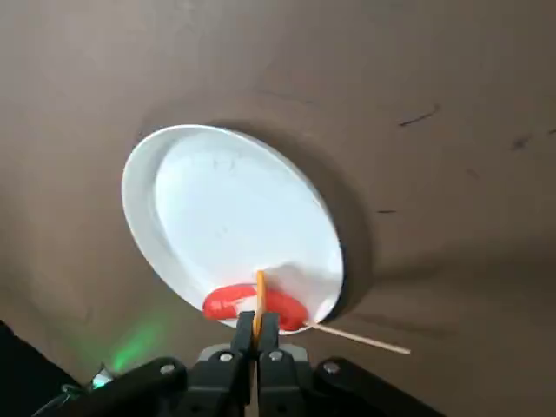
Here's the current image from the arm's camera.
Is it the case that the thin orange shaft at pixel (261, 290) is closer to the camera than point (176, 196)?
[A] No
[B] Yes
B
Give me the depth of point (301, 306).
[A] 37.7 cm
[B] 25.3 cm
B
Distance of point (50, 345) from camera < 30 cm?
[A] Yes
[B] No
B
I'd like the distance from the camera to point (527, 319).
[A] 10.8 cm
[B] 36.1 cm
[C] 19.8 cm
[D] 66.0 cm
C
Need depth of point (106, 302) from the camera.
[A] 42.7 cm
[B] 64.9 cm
A
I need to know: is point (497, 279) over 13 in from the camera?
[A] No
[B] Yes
A
